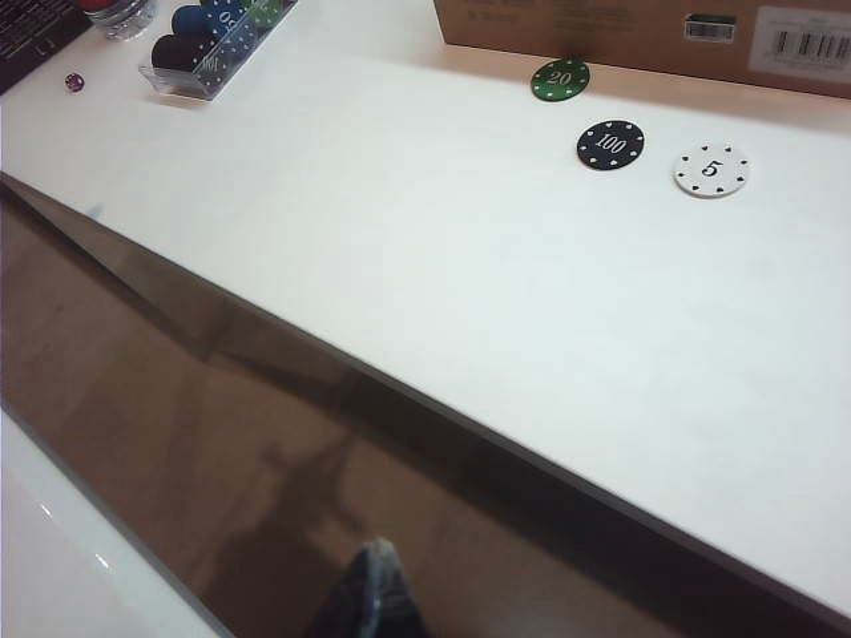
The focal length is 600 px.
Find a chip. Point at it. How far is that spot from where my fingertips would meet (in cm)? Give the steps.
Where the fingertips would meet: pixel (376, 552), depth: about 9.6 cm
Chip: pixel (559, 79), depth: about 40.6 cm
Ahead = object depth - fingertip depth = 40.6 - 9.6 = 31.0 cm
Right of the fingertips: about 9.3 cm
Down from the fingertips: about -19.7 cm
Total distance = sqrt(ahead^2 + right^2 + down^2) = sqrt(31.0^2 + 9.3^2 + (-19.7)^2) = 37.9 cm
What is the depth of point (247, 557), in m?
1.008
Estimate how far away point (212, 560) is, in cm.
102.4
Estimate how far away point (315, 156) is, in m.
0.437
